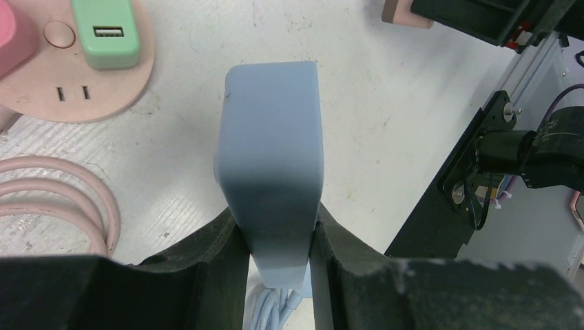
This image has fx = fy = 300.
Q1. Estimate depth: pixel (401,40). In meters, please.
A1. Somewhere near 0.343 meters.

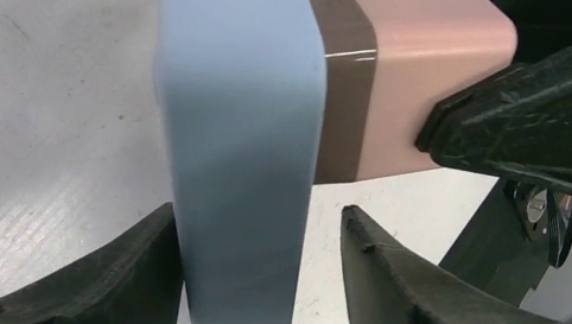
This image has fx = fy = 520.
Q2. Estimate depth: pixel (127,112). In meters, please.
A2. Somewhere near 0.202 meters.

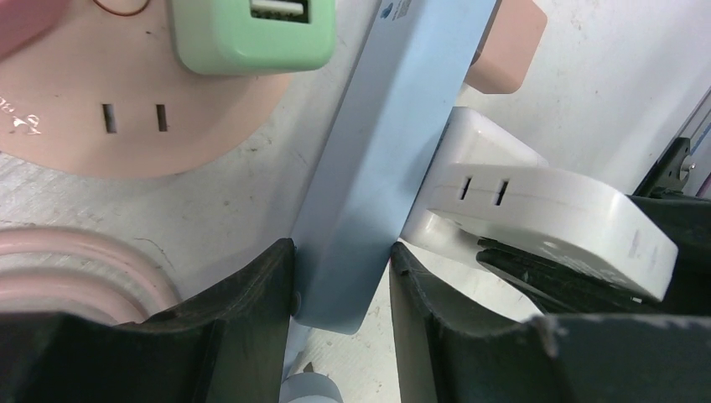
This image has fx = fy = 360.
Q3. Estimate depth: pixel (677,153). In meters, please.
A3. Somewhere near 0.400 meters.

